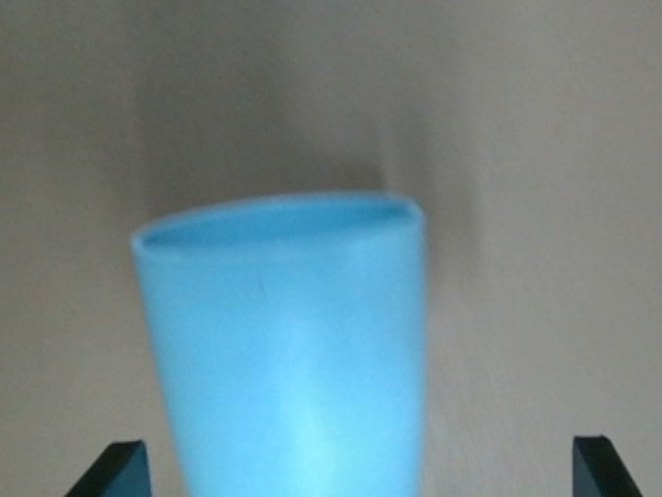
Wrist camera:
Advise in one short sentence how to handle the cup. Grip it gently around its sides so the walls don't get squashed.
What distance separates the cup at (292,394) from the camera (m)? That's 0.172 m.
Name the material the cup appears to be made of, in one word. Plastic
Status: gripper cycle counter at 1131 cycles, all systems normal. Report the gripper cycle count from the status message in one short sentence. The gripper cycle counter is at 1131 cycles.
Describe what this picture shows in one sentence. A light blue cup stands out against a plain greyish surface, with two dark gripper tips visible at the bottom edge.
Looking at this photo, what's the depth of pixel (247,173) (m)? 0.233 m, roughly.
